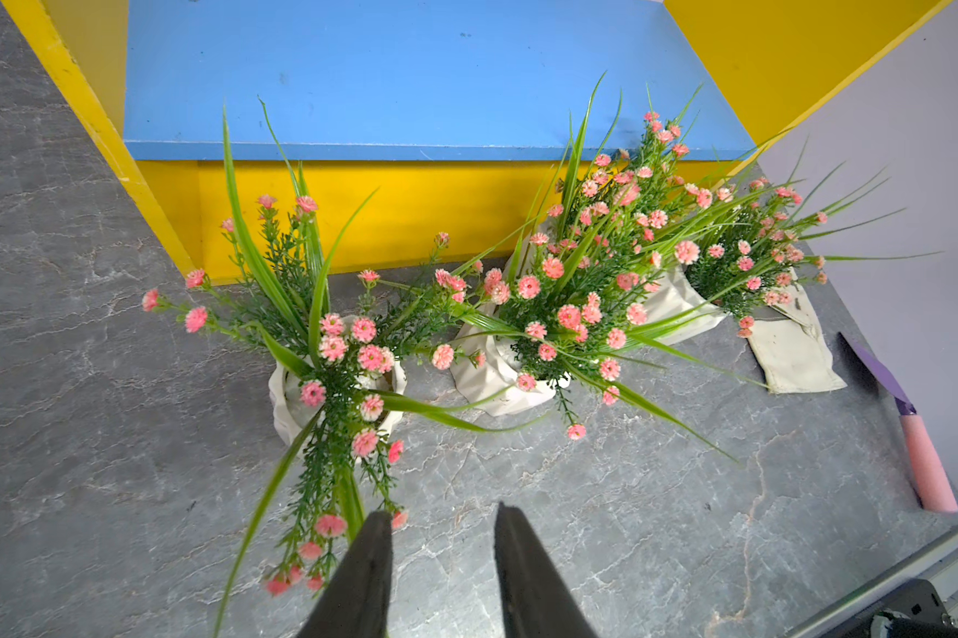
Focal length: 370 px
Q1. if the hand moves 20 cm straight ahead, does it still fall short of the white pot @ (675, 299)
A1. Yes

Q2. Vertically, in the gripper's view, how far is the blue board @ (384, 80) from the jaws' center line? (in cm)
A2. up by 11.2

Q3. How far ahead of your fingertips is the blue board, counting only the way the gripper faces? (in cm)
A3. 22.7

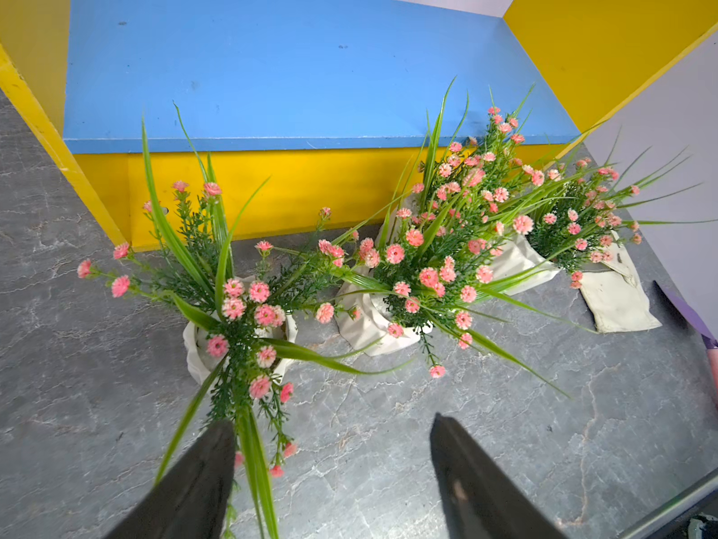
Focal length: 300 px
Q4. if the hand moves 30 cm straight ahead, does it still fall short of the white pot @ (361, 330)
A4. No

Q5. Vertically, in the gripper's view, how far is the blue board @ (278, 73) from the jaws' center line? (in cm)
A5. up by 10.8

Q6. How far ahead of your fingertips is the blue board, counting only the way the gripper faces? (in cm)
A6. 23.6

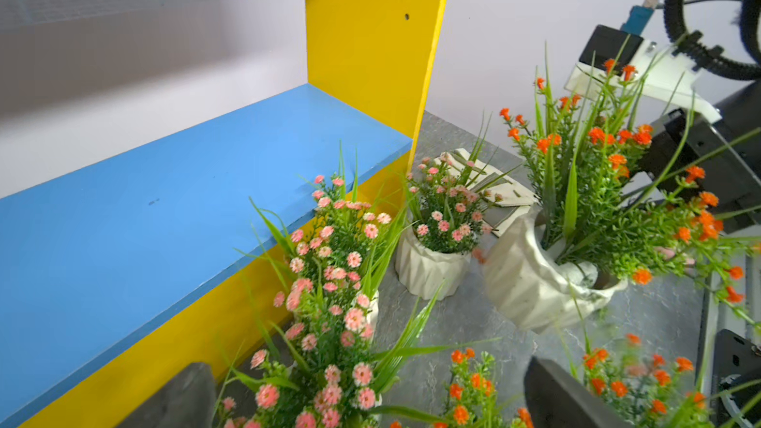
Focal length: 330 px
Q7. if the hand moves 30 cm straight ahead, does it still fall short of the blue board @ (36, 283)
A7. No

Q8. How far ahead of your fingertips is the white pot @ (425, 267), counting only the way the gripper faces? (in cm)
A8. 24.4

